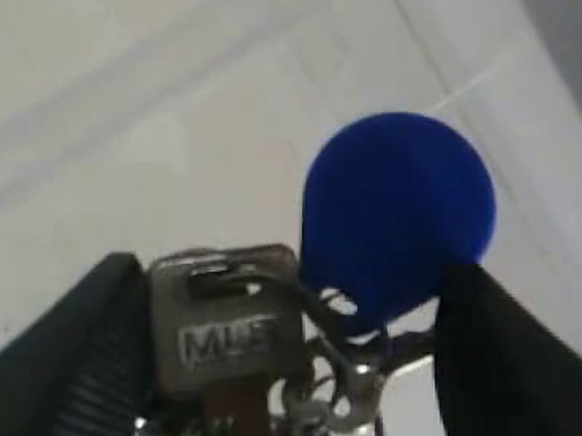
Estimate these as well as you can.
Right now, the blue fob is 2.2cm from the gripper tips.
